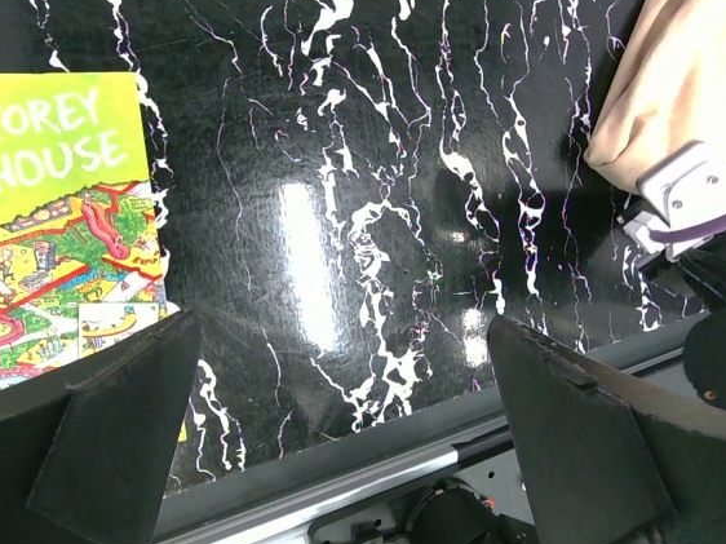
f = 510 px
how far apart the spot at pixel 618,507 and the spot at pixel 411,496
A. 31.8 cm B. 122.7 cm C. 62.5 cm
A
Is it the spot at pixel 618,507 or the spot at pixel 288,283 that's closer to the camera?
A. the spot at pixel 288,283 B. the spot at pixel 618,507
B
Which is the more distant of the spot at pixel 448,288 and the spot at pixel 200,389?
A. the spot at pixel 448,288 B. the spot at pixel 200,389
A
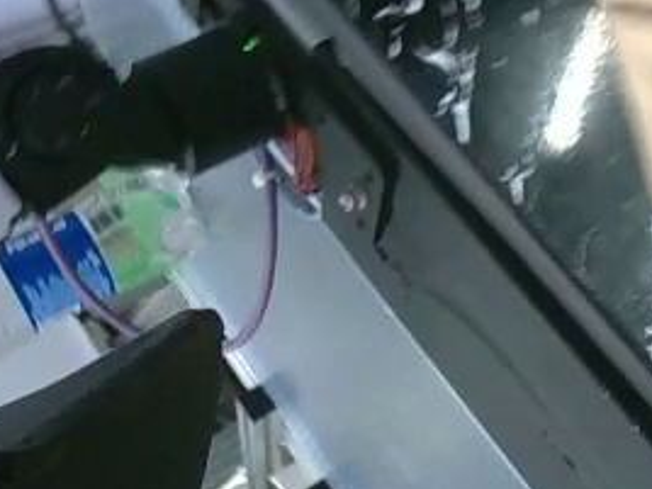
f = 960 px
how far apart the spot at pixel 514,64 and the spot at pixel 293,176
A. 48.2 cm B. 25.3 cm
B
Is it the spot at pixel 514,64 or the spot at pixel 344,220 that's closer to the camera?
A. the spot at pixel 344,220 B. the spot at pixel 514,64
B
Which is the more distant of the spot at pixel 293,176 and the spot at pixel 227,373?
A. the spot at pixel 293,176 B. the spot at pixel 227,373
B
